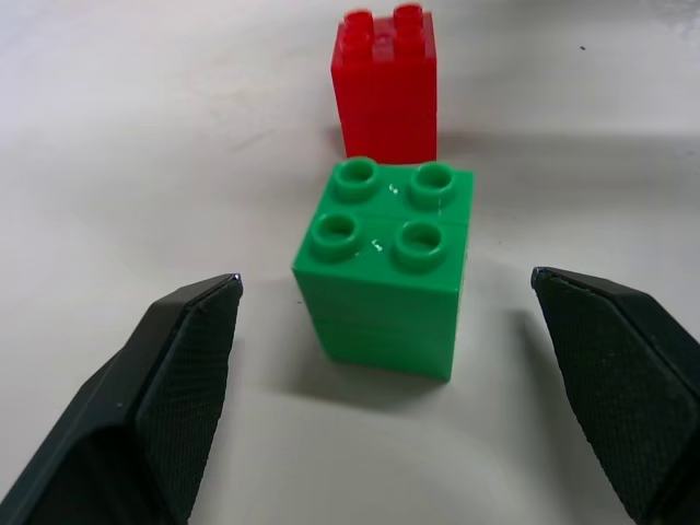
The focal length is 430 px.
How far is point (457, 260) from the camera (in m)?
0.08
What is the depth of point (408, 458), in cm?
9.4
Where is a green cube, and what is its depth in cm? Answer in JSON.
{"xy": [377, 268], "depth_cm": 8.5}
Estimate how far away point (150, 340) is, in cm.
6.6
